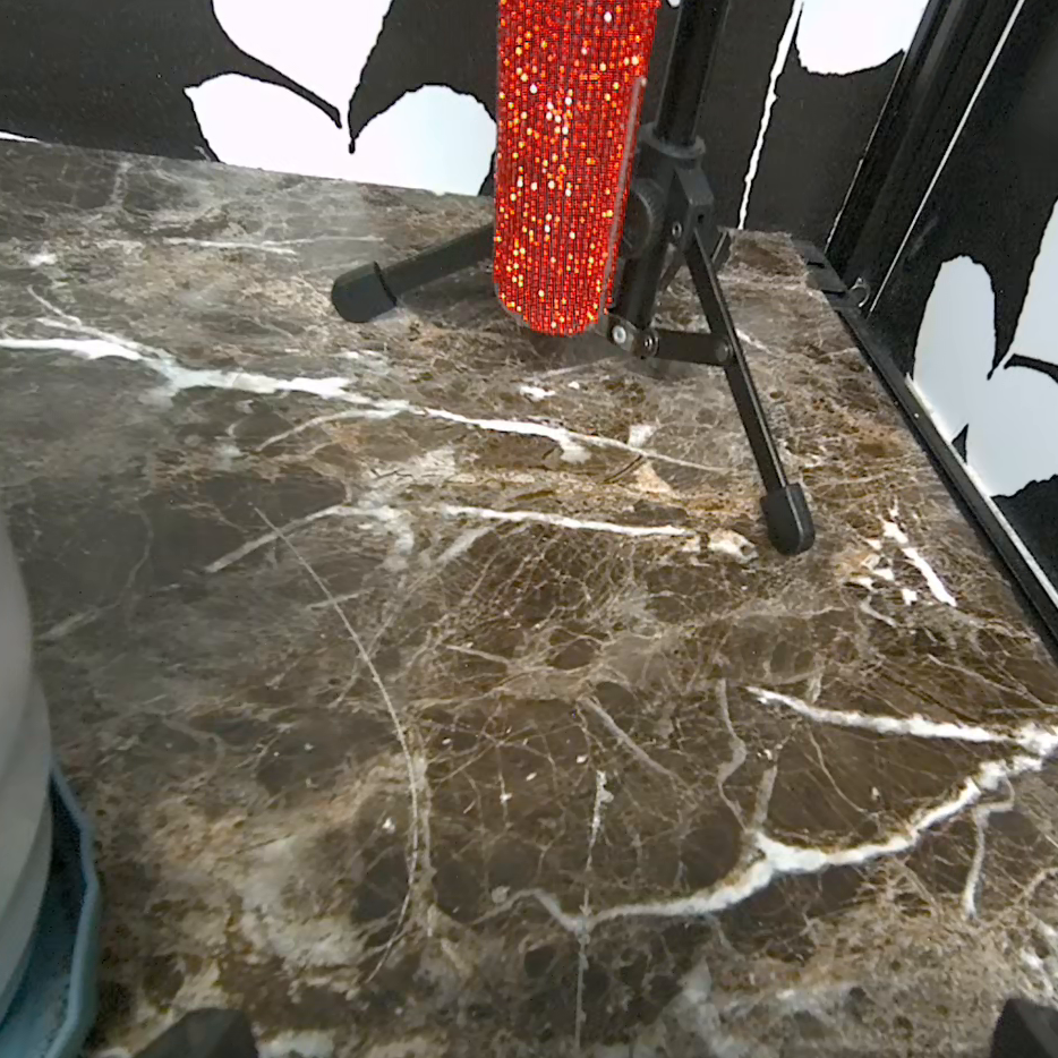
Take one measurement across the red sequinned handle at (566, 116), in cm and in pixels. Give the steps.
Physical size ≈ 3.6 cm
Opposite edges: (499, 115), (637, 119)
Size in pixels = √((637 − 499)² + (119 − 115)²) = 138 px
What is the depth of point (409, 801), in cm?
18.1
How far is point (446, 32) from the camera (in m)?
0.346
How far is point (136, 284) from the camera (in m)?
0.273
